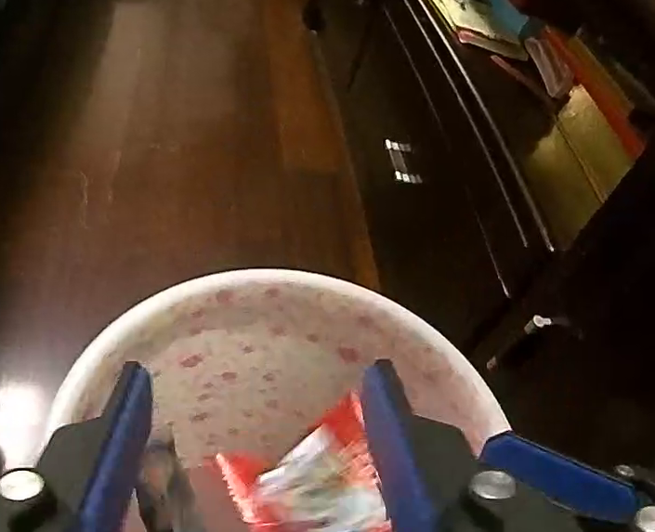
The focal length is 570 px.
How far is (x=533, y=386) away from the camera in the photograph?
48.3cm

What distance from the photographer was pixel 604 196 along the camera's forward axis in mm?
545

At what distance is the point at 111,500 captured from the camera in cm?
8.0

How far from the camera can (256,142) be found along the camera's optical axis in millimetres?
1002

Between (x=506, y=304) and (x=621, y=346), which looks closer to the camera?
(x=621, y=346)

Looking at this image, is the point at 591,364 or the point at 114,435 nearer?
the point at 114,435

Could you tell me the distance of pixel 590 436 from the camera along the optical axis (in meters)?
0.405

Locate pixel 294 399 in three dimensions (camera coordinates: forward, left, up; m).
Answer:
(0.364, 0.021, -0.087)

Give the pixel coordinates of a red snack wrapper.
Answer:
(318, 492)

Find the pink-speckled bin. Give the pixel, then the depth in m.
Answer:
(278, 324), 0.305 m

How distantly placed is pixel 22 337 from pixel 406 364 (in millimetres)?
537

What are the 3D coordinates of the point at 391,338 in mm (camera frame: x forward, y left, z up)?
(296, -34, -38)

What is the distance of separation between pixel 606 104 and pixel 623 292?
7.75 inches

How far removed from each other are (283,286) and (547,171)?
391mm

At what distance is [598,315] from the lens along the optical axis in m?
0.414

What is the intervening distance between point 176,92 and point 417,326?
0.886 meters

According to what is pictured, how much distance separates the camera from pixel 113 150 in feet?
2.880

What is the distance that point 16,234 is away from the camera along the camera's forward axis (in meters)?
0.719

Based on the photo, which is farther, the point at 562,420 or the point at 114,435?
the point at 562,420
